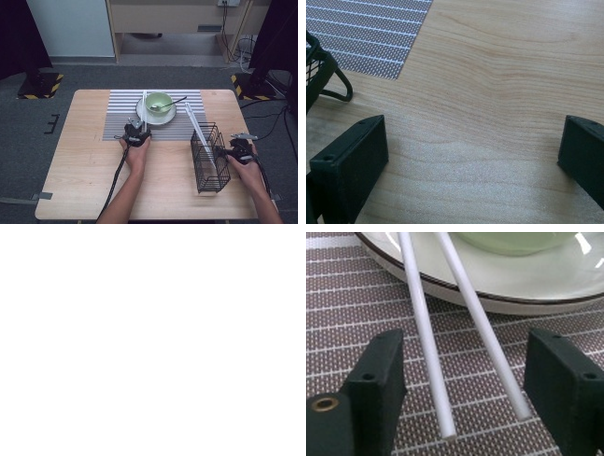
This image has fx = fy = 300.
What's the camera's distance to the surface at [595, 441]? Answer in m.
about 0.077 metres
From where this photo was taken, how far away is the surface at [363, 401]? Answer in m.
about 0.068 metres
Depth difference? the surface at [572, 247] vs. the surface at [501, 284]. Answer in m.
about 0.028 metres
